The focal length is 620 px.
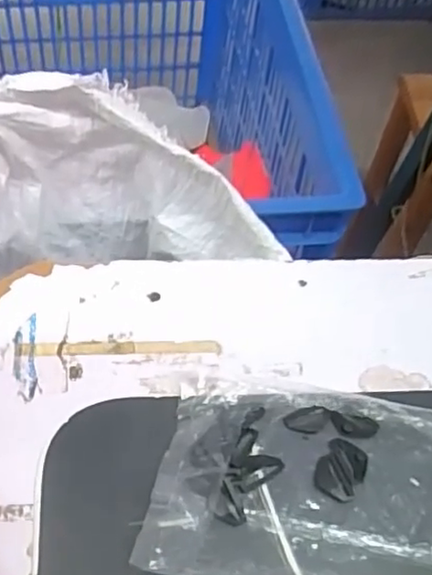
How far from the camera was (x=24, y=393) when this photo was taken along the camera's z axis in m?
0.376

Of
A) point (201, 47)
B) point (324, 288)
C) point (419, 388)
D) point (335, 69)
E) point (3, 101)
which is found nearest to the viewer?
point (419, 388)

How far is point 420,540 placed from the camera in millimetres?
344

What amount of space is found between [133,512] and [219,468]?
0.056 metres

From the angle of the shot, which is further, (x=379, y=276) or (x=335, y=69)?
(x=335, y=69)

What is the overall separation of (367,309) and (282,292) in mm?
59

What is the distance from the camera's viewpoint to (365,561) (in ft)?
1.093

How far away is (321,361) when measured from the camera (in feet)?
1.368

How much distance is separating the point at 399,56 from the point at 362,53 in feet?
0.335

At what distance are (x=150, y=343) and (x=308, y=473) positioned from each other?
0.432ft

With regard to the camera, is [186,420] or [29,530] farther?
[186,420]

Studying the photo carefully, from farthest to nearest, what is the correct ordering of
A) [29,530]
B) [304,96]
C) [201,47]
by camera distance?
[201,47]
[304,96]
[29,530]

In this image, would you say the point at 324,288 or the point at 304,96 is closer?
the point at 324,288

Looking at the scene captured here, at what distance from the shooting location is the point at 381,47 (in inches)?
72.45

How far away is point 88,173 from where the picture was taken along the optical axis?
0.673 m

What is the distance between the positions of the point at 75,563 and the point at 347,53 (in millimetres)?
1758

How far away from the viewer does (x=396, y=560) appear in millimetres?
336

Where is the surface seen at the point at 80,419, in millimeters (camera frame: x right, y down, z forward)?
(-83, 80, 368)

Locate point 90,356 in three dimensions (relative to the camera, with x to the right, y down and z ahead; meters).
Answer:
(-0.082, 0.045, 0.398)

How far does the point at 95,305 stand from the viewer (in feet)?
1.397

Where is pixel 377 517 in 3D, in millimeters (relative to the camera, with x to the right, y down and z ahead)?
(93, 133, 352)

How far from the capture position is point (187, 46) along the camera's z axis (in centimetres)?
143.2

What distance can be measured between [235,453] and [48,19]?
3.848 ft
